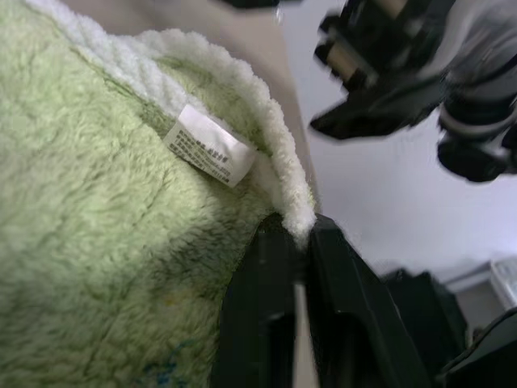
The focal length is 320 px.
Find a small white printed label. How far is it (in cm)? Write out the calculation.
Pixel: (209, 145)
Edges: (174, 124), (248, 171)
Span in the image = √((248 − 174)² + (171 − 124)²) = 88 px
Actual span ≈ 2.5 cm
Distance from the camera = focal length × actual span / span in the image = 320 × 2.5 / 88 = 9.1 cm
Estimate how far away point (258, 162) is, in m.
0.096
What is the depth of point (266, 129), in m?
0.093
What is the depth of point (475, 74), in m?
0.224
